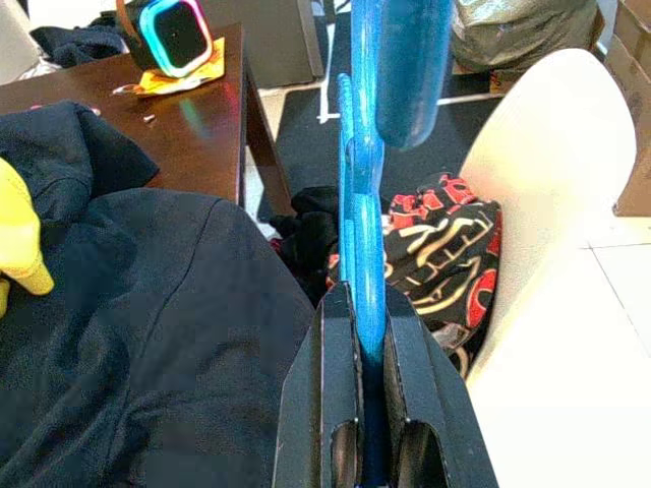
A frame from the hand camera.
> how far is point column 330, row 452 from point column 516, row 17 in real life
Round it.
about 161 centimetres
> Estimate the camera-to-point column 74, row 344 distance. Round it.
about 22 centimetres
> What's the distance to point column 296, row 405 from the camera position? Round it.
about 7 centimetres
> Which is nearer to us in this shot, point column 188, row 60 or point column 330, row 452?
point column 330, row 452
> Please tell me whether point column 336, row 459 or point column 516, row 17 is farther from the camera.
point column 516, row 17
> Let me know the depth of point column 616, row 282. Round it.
about 98 centimetres
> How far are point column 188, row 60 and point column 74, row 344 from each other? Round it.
about 42 centimetres
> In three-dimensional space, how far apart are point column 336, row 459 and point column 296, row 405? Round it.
about 1 centimetre
